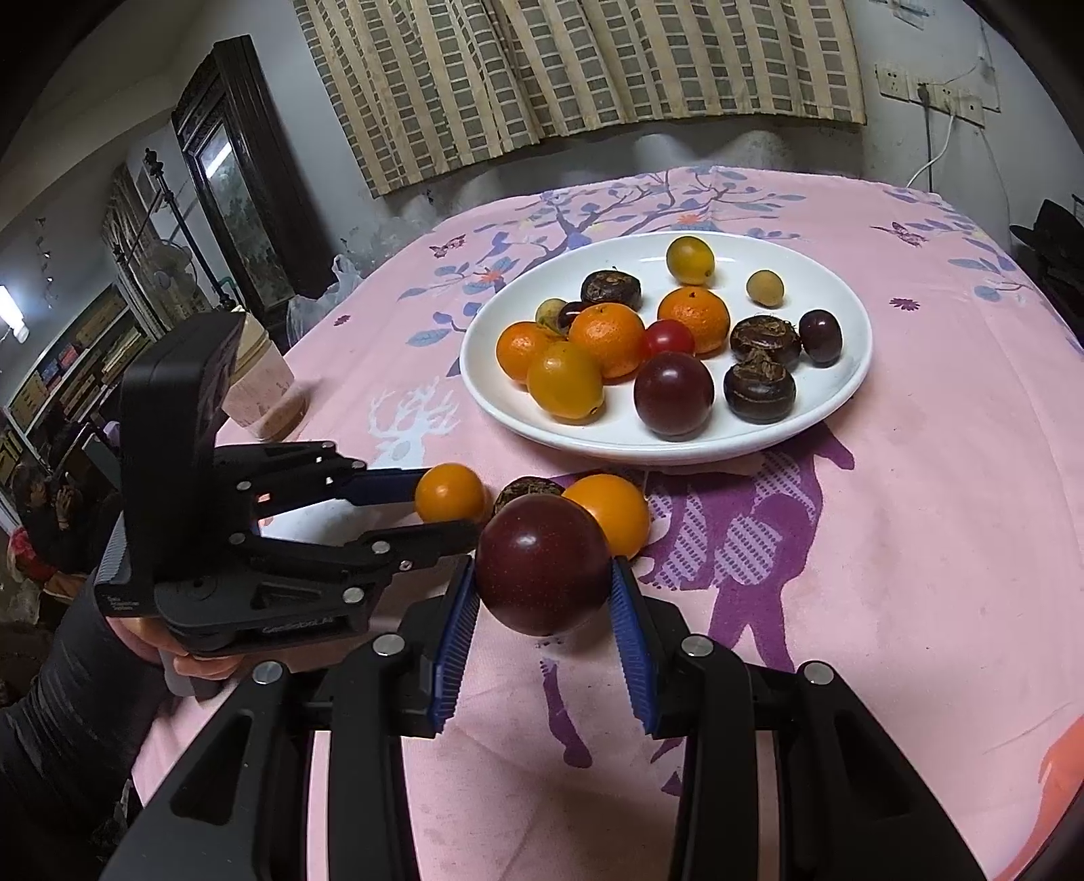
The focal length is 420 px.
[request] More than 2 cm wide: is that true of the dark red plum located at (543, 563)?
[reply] yes
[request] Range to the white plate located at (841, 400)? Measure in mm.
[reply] Its depth is about 144 mm.
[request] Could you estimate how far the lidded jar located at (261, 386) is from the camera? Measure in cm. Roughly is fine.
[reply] I'd estimate 30 cm.
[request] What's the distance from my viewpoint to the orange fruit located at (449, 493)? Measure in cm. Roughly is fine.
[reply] The orange fruit located at (449, 493) sits about 19 cm away.
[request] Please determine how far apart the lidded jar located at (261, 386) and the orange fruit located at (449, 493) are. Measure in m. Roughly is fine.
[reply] Roughly 0.25 m in a straight line.
